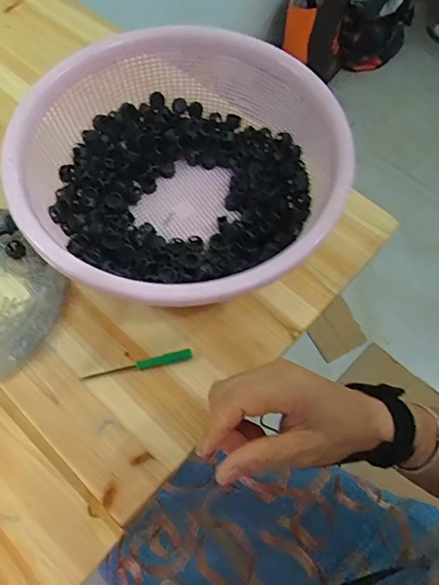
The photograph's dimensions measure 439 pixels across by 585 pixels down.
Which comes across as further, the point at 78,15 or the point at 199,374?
the point at 78,15

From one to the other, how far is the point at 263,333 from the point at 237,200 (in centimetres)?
13.7

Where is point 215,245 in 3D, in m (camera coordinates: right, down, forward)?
(-0.004, -0.045, 0.419)

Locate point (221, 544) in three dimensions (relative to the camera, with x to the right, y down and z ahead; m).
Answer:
(0.003, 0.333, 0.577)

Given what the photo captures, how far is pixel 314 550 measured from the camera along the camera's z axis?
51.5 centimetres

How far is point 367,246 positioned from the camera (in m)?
0.443

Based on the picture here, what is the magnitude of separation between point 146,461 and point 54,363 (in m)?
0.119

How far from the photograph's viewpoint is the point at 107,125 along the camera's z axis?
45.5cm

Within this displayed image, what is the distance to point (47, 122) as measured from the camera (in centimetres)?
41.1

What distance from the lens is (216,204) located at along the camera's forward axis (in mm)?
454

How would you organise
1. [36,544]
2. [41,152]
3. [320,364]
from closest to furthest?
1. [36,544]
2. [41,152]
3. [320,364]

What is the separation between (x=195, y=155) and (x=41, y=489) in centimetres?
34.7

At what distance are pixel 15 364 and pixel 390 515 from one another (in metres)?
0.448

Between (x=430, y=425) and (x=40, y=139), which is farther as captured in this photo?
(x=40, y=139)

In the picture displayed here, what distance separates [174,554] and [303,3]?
5.006 feet

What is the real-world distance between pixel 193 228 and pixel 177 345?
0.121 metres

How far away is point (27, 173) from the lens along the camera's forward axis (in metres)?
0.369

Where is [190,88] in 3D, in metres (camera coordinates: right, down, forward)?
(-0.037, -0.260, 0.561)

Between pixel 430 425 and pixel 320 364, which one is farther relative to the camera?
pixel 320 364

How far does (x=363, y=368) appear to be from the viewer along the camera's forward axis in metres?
1.200

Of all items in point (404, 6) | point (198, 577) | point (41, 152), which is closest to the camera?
point (41, 152)

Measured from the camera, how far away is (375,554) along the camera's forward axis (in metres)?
0.469

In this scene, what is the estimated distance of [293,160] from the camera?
0.429 metres
